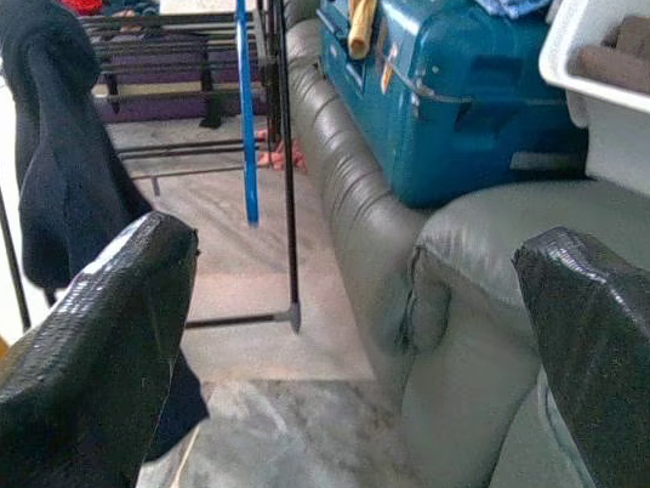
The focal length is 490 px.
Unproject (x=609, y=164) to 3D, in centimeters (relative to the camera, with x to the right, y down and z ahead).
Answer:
(31.8, -8.9, 55.0)

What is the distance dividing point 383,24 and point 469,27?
5.84 inches

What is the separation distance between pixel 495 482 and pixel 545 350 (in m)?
0.483

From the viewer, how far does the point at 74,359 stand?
0.194ft

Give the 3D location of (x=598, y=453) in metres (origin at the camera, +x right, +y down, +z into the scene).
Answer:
(0.041, 0.032, 0.076)

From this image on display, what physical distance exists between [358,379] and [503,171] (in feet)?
1.731

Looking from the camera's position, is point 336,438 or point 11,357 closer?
point 11,357

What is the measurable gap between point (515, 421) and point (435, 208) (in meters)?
0.307

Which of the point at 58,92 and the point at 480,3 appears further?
the point at 480,3

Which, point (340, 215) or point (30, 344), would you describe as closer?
point (30, 344)

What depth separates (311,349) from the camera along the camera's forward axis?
40.93 inches

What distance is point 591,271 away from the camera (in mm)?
78

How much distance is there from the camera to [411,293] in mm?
623

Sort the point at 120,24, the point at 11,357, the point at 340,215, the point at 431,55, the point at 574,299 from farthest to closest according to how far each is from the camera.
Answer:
1. the point at 120,24
2. the point at 340,215
3. the point at 431,55
4. the point at 574,299
5. the point at 11,357

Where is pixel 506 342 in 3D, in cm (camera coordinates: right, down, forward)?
(16.8, 9.1, 46.1)

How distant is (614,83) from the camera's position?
1.578ft

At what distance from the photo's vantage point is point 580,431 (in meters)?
0.080

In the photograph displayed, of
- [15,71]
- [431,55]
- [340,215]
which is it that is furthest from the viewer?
[340,215]

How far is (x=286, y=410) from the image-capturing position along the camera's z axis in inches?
36.79

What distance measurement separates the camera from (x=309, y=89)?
41.92 inches

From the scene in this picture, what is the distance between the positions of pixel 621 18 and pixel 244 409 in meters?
0.837

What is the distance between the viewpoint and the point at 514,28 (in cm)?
55.1

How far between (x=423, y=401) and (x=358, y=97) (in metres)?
0.474
